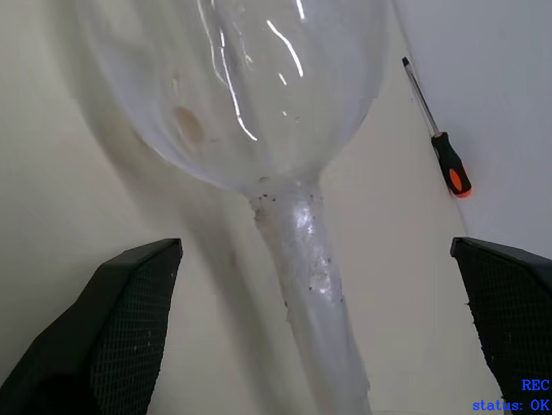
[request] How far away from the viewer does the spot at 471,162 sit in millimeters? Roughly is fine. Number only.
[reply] 530
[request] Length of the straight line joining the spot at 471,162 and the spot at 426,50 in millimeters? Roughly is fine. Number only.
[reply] 155
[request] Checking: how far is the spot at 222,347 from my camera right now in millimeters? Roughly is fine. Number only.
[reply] 117
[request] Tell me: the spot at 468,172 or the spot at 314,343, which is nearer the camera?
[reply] spot at 314,343
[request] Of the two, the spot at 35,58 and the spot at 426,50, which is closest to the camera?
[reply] spot at 35,58
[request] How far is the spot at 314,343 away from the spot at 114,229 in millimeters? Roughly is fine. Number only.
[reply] 59
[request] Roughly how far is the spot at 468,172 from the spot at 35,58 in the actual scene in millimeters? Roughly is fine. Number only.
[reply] 543
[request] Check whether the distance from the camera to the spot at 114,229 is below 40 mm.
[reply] no
